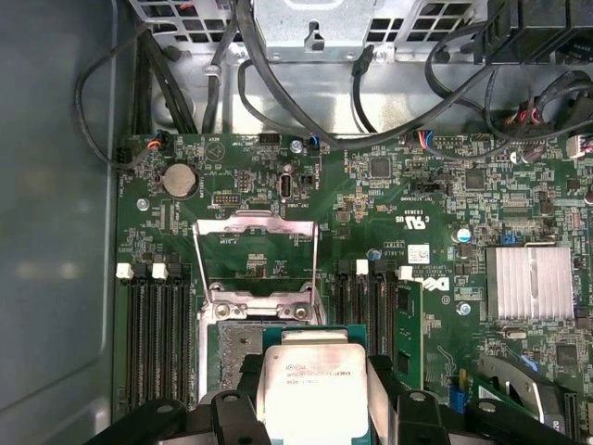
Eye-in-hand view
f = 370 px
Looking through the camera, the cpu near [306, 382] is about 148 mm away.
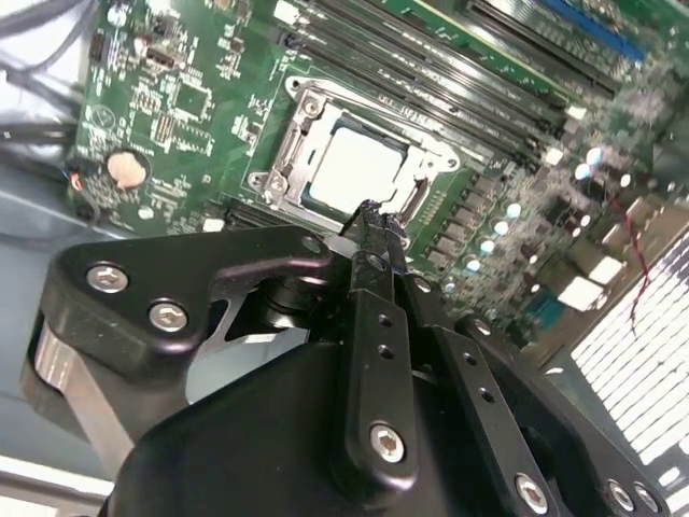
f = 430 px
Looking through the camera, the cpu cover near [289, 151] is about 225 mm away.
